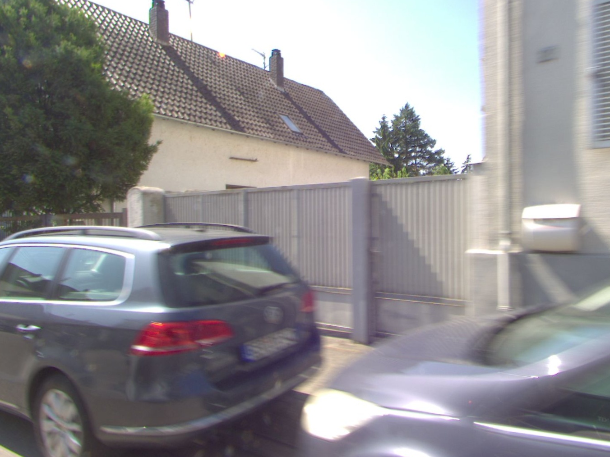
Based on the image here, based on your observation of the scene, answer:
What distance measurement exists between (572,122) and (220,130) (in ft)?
40.1

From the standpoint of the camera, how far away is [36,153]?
9.63 meters

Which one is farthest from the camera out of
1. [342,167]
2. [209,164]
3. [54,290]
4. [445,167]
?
[445,167]

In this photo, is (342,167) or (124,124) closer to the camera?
(124,124)

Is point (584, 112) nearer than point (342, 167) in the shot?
Yes

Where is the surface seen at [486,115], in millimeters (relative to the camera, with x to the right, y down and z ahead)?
(1744, -1047, 4120)

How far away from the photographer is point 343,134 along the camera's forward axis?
22.3m

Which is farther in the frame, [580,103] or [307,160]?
[307,160]

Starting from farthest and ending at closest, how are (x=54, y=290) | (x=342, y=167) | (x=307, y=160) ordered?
(x=342, y=167) → (x=307, y=160) → (x=54, y=290)

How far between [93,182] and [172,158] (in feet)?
14.1

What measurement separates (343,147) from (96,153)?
1252 centimetres

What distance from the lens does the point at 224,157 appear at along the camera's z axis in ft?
50.8

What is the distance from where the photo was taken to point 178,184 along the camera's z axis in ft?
46.5

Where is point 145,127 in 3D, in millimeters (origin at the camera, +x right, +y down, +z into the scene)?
(-3949, -2439, 11456)

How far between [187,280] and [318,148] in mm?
16131

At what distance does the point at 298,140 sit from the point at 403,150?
63.0m

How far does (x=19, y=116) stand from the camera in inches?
366

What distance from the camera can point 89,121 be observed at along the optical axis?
399 inches

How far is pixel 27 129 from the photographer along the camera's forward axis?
9.21 m

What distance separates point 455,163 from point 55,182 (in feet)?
235

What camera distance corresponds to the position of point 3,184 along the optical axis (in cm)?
968

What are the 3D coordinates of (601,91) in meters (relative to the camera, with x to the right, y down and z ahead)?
(2.42, -1.08, 3.42)

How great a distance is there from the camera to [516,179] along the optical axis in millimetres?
3954
